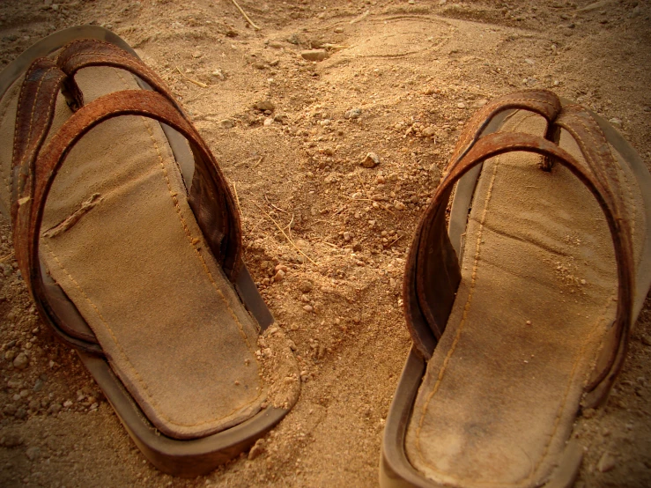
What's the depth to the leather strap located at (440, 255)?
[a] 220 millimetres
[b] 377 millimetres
b
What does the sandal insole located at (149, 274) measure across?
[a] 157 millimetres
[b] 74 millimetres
b
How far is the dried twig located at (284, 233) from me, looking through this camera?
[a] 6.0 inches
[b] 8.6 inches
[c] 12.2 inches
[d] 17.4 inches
d
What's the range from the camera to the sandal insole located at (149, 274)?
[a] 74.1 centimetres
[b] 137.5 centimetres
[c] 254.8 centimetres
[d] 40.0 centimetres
d
